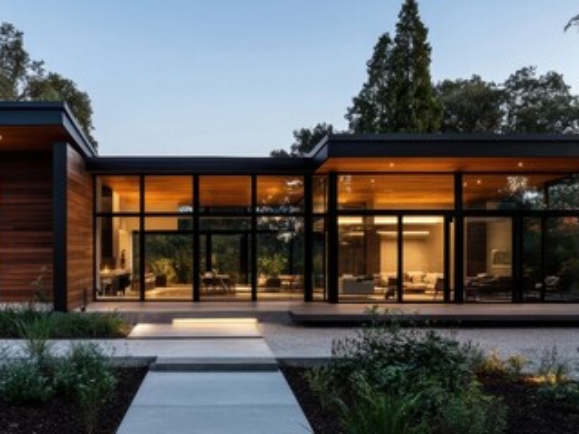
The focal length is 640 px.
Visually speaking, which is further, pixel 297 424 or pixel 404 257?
pixel 404 257

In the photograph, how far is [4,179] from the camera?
44.1 feet

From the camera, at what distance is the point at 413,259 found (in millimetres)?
14891

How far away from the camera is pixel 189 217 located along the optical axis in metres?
14.8

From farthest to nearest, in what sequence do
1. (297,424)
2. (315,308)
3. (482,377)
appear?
(315,308)
(482,377)
(297,424)

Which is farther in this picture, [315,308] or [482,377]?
[315,308]

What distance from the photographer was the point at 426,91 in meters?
23.7

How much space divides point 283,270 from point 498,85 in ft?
73.7

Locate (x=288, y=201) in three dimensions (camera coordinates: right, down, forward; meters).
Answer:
(-0.05, -0.36, 15.18)

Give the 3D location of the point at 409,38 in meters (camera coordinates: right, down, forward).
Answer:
(4.26, -6.42, 23.65)

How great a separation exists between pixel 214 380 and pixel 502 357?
4013 mm

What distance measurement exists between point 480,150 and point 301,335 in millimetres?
5180

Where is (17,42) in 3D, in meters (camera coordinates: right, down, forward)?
(-11.54, -7.42, 25.89)

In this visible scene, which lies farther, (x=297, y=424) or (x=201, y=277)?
(x=201, y=277)

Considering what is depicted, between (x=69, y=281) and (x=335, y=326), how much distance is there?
508cm

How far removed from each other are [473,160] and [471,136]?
2.21 feet

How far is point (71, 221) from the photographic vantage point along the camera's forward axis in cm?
1202

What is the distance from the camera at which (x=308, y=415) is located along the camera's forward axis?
5.28 meters

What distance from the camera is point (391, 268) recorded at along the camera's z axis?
48.4 feet

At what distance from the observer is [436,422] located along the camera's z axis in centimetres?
475

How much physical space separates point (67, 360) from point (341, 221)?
31.8 feet

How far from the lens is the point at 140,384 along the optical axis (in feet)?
20.9

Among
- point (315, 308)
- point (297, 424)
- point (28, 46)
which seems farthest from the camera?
point (28, 46)
